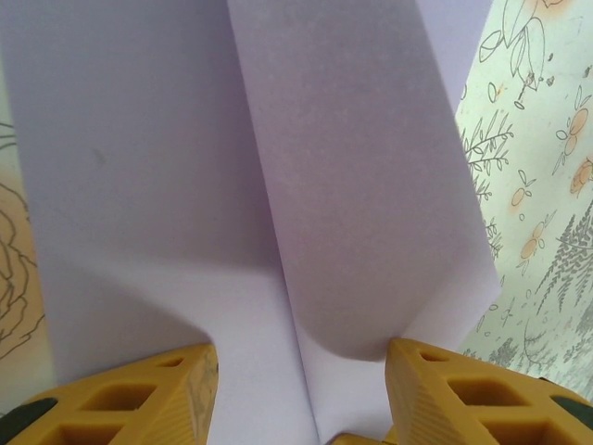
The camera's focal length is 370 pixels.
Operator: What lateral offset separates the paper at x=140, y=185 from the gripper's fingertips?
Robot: left 0.030 metres
